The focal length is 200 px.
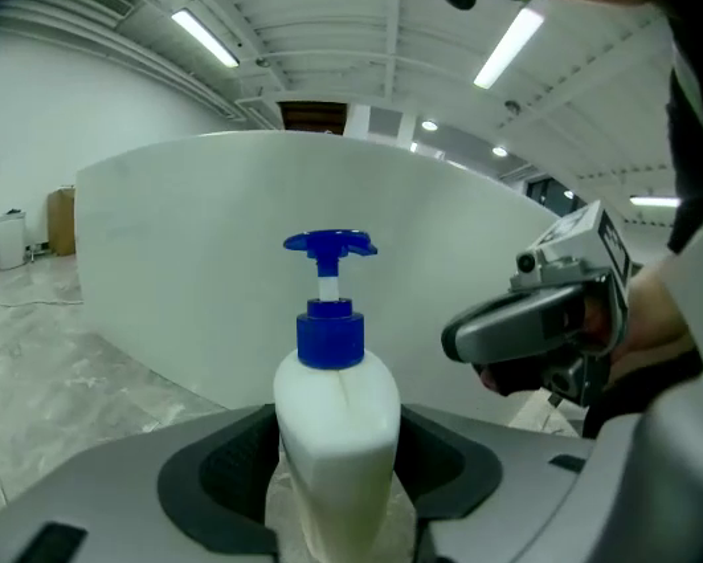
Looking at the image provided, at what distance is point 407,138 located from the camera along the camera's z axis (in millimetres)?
2901

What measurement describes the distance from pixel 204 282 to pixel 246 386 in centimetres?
25.8

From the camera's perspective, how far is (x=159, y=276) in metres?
0.352

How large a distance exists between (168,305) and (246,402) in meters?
0.303

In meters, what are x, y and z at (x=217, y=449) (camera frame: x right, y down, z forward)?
(-0.059, 0.074, 0.059)

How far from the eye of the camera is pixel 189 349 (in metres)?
0.371

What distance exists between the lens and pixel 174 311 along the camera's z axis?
36.3 centimetres

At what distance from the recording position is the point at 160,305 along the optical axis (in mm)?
357

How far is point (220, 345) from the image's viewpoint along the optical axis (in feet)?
1.257

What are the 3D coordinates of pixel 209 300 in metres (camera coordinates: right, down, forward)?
(-0.309, 0.034, 0.376)

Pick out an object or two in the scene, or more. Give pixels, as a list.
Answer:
- bottle (335, 420)
- white bathtub wall (211, 256)

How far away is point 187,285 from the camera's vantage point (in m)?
0.366

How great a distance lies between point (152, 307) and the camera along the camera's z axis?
355 mm
